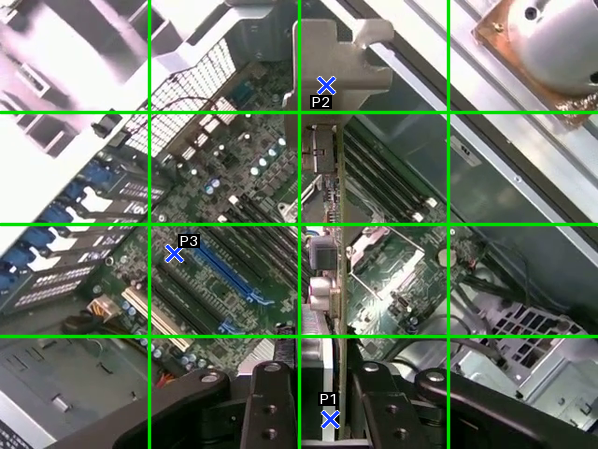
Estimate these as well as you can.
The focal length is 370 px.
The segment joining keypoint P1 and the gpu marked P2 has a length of ten centimetres.
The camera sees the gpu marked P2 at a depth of ten centimetres.
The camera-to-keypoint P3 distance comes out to thirty-seven centimetres.
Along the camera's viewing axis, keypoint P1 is eleven centimetres out.
